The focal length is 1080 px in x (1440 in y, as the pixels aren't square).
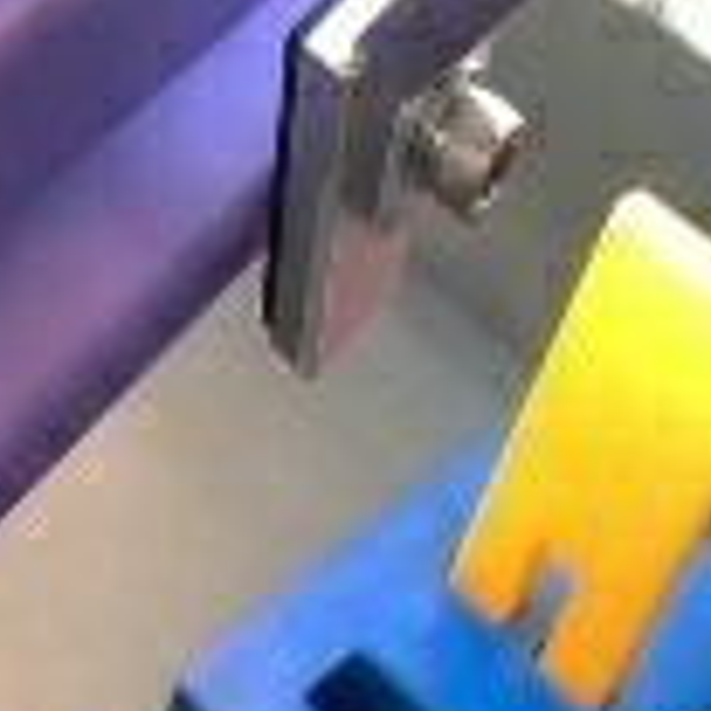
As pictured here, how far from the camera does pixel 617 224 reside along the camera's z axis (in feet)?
1.013

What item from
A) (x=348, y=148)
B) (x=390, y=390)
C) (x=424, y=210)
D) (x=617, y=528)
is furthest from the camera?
(x=424, y=210)

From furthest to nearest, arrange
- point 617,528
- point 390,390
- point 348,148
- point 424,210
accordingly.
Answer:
point 424,210 → point 390,390 → point 617,528 → point 348,148

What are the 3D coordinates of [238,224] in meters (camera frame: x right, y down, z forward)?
(-0.014, -0.012, 0.127)

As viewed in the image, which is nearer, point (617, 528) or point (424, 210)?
point (617, 528)

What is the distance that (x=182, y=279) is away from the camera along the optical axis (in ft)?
0.401

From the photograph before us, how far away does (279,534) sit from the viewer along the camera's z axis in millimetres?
414

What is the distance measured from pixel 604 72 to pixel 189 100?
472 mm

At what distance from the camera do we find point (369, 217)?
12.0 cm

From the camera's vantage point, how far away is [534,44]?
59.2 cm

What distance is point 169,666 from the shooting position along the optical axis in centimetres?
34.2

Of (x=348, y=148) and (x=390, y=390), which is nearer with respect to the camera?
(x=348, y=148)

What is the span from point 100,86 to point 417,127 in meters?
0.038

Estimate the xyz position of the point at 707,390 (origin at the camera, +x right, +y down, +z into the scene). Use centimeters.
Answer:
(8.9, 0.7, 30.2)

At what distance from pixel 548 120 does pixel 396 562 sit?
11.65 inches

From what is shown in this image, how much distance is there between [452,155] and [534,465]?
224 millimetres

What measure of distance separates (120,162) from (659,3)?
1.754 feet

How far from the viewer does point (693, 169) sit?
0.559 meters

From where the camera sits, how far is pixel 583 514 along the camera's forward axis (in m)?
0.324

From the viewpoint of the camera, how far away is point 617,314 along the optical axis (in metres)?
0.311

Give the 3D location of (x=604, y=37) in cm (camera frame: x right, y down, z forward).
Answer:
(12.1, -12.0, 57.6)

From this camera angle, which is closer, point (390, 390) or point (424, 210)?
point (390, 390)
